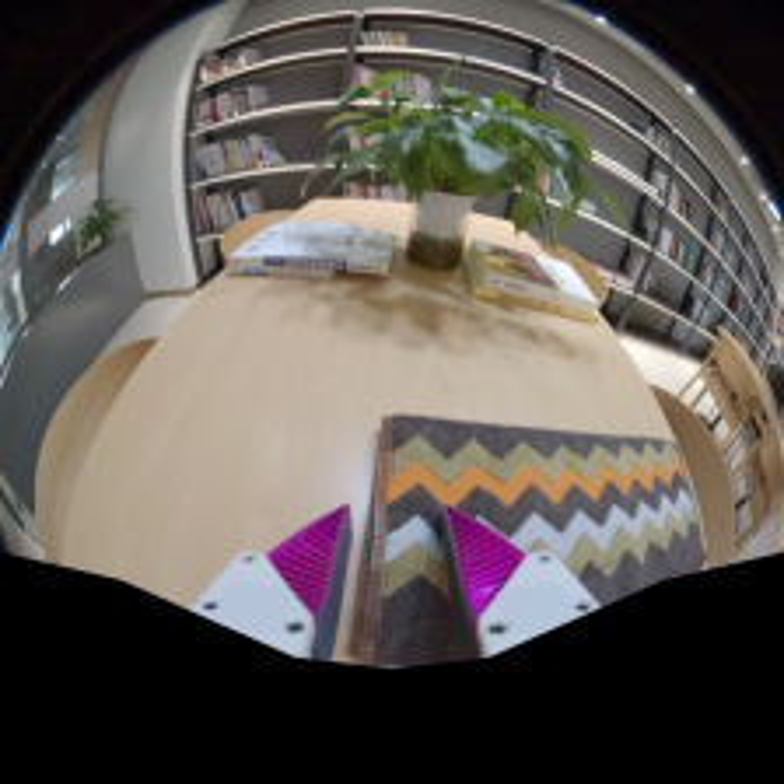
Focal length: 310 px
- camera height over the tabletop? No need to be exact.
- 20 cm.
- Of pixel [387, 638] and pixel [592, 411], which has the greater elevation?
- Pixel [387, 638].
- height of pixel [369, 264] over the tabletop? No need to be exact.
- 3 cm.
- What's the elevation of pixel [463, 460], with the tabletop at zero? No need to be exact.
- 2 cm.
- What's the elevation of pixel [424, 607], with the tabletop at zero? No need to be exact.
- 2 cm.
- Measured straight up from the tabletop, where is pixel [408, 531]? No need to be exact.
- 2 cm.
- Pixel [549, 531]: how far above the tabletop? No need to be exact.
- 2 cm.
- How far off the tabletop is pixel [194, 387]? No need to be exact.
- 0 cm.
